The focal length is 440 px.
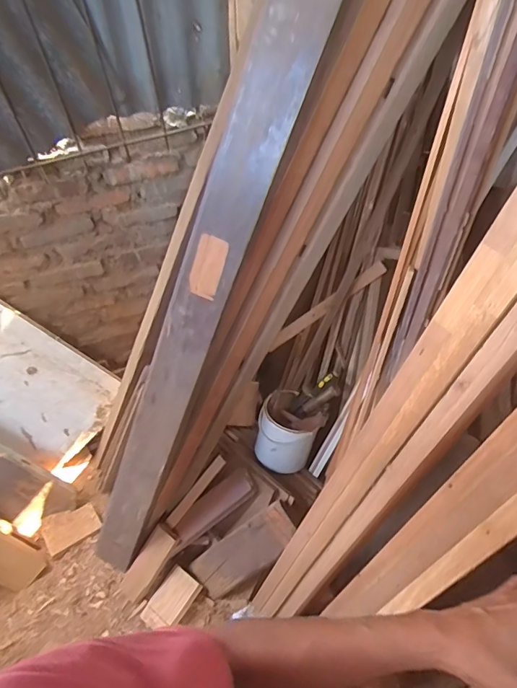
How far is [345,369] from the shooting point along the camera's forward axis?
1362mm

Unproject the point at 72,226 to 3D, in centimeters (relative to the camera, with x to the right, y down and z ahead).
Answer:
(-50.9, -32.2, 121.8)

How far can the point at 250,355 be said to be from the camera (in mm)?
1078

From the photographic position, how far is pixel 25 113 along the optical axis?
943 mm

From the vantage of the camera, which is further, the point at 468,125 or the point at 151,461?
the point at 151,461

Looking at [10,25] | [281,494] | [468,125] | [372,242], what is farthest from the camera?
[281,494]

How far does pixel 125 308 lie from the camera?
145.0 cm

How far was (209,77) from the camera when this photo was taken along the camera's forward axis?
1039 millimetres

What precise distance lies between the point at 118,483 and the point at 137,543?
250 mm

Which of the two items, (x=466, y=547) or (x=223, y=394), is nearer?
(x=466, y=547)

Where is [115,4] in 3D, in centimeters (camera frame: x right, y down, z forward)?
(-28.3, -67.4, 88.2)

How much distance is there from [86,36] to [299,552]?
1230 millimetres

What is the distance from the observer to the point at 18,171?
40.95 inches

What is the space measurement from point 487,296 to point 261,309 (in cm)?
51.9

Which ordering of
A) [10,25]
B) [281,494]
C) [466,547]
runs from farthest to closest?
[281,494], [10,25], [466,547]

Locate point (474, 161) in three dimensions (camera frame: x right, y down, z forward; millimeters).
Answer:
(342, -289, 703)

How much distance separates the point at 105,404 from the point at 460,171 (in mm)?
1254

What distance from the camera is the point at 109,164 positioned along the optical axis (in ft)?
3.707

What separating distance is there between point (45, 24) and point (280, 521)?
124.5cm

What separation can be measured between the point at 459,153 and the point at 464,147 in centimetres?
1.3

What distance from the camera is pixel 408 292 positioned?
91.1 cm

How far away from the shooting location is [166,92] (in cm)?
104.4

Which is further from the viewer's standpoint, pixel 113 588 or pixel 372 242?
pixel 113 588
